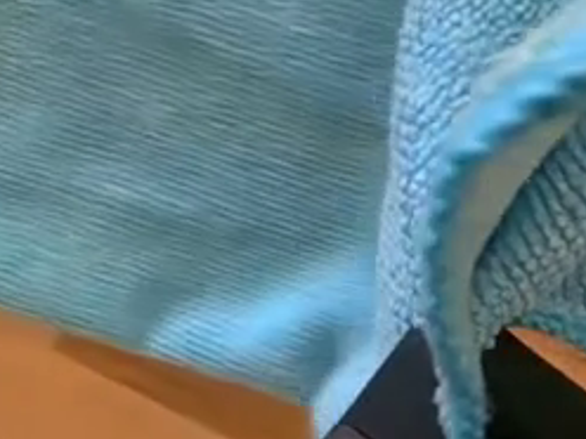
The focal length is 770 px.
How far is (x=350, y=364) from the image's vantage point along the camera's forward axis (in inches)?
8.46

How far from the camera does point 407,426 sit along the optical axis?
0.239 feet

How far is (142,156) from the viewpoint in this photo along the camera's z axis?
7.96 inches

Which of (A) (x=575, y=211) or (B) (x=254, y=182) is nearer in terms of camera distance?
(A) (x=575, y=211)

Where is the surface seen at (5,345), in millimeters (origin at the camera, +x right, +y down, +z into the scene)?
(-80, 36, 226)

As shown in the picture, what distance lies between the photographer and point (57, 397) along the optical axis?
0.757 ft

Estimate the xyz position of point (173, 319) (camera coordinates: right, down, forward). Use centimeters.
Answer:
(-3.2, 2.8, 21.8)

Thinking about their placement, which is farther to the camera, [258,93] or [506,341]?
[258,93]

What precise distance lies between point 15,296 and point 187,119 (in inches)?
2.81

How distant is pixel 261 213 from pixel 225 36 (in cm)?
4.6

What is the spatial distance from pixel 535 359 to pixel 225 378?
14.5cm

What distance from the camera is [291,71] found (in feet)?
0.624

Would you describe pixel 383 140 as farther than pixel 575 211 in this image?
Yes

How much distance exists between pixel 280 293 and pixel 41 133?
0.241 feet

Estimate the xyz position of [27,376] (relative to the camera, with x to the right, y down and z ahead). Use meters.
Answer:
(-0.075, 0.045, 0.229)

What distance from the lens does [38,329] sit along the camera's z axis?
223 millimetres

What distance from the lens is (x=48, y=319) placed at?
8.73 inches

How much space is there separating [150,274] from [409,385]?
5.52 inches

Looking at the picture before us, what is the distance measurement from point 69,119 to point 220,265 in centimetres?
5.3

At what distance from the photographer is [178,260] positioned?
21.1 centimetres

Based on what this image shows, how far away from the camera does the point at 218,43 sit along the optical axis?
19.0cm
